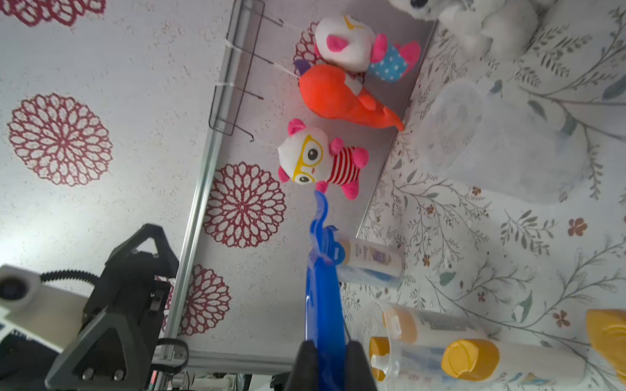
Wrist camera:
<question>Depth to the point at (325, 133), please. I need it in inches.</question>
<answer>Maybe 24.7 in.</answer>
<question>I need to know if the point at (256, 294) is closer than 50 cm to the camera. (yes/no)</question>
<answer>no</answer>
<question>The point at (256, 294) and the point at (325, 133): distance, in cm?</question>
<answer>approx 45.5 cm</answer>
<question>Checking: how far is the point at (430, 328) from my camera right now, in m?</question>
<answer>I'd say 0.285 m.</answer>
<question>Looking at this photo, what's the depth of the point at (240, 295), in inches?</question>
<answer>About 31.1 in.</answer>
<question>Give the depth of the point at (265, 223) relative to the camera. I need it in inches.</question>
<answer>Roughly 29.0 in from the viewpoint.</answer>
